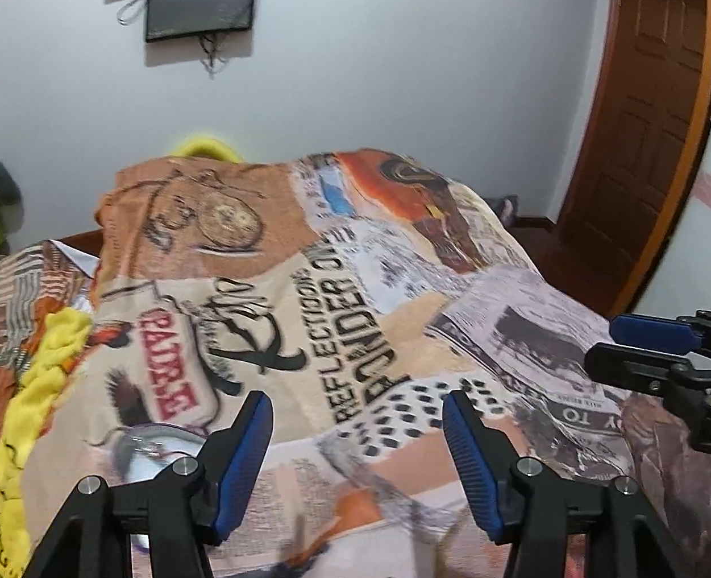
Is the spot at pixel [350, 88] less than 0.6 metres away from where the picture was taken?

Nope.

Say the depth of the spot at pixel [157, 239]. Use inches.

19.0 inches.

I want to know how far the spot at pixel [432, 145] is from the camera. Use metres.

1.578 metres.

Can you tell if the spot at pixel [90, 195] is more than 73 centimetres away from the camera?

Yep.

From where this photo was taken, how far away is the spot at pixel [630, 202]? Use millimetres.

1434 millimetres.

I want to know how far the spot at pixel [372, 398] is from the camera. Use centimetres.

26.5 centimetres.

